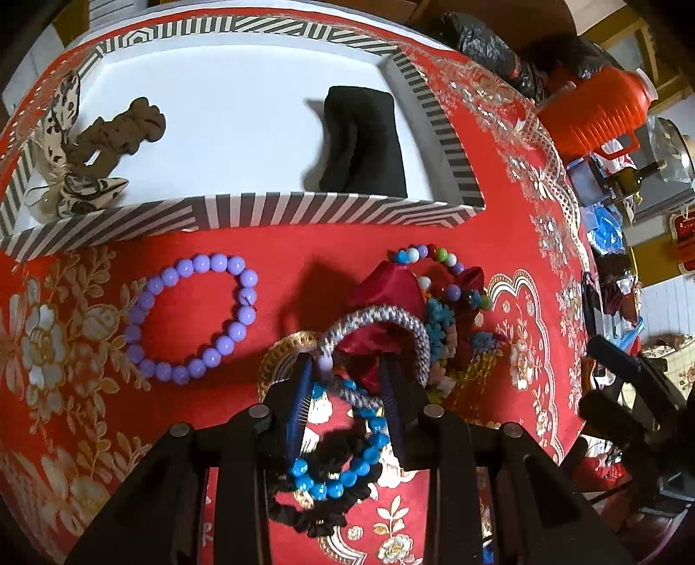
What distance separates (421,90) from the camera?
0.197 m

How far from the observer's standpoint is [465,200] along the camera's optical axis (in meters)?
0.179

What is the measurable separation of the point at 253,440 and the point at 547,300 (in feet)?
1.044

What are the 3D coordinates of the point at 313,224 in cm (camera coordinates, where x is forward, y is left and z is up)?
(15.2, 2.0, 3.9)

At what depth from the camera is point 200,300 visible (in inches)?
4.64

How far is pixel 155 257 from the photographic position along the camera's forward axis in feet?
0.371

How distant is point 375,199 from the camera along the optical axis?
0.130 meters

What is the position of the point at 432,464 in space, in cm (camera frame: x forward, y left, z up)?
(6.3, -2.4, -5.0)

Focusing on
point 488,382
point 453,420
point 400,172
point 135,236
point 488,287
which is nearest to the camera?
point 453,420

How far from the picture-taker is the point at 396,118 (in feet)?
0.681

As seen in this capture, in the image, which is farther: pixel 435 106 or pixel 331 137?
pixel 435 106

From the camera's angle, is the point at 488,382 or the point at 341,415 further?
the point at 488,382

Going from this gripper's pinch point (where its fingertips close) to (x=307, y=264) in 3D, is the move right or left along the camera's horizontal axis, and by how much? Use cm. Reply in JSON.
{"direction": "left", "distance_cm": 2.2}

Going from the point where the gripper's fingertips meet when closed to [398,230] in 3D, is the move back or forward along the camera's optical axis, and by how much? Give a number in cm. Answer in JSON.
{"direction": "forward", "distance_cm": 4.5}

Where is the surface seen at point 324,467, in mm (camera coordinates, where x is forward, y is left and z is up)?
(115, 12, -90)

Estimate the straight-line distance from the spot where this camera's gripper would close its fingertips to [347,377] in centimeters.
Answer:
1.0

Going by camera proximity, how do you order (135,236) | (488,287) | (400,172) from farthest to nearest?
(488,287)
(400,172)
(135,236)

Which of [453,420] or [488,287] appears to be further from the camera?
[488,287]

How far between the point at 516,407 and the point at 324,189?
238 mm

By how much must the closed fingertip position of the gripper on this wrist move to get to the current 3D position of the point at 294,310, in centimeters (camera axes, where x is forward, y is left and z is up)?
(0.7, 2.8, 2.5)

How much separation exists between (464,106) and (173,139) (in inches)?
14.46

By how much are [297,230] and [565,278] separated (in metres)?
0.368

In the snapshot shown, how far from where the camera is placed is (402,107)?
216mm

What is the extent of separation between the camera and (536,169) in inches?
13.48

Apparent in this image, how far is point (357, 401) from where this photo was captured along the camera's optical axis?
0.122 m

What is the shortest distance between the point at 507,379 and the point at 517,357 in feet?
0.087

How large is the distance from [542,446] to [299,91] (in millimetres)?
426
